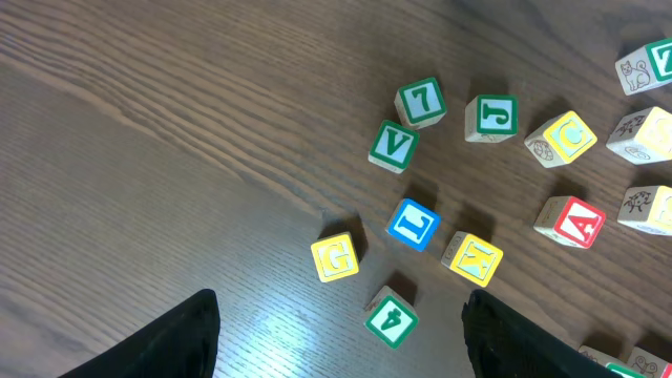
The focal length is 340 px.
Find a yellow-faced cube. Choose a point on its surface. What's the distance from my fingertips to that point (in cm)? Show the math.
Where the fingertips would meet: pixel (334, 310), depth ≈ 9.5 cm
Yellow-faced cube: pixel (334, 256), depth ≈ 25.5 cm
Ahead = object depth - fingertip depth = 25.5 - 9.5 = 16.0 cm
Right of the fingertips ≈ -0.2 cm
Down from the fingertips ≈ 1.6 cm
Distance = √(ahead² + right² + down²) = √(16.0² + (-0.2)² + 1.6²) = 16.1 cm
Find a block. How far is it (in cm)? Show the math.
Pixel: (563, 138)
Opposite edges: (546, 123), (575, 159)
Span in pixels = √((575 - 546)² + (159 - 123)²) = 46 px
Physical span ≈ 3.3 cm
Distance from the camera = focal length · physical span / span in pixels = 340 · 3.3 / 46 = 24.4 cm
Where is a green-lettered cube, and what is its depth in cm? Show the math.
Pixel: (393, 148)
Opposite edges: (385, 167), (402, 127)
Span in pixels = √((402 - 385)² + (167 - 127)²) = 43 px
Physical span ≈ 3.2 cm
Distance from the camera = focal length · physical span / span in pixels = 340 · 3.2 / 43 = 25.3 cm
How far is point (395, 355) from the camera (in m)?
0.278
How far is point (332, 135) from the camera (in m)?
0.292
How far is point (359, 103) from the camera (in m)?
0.292
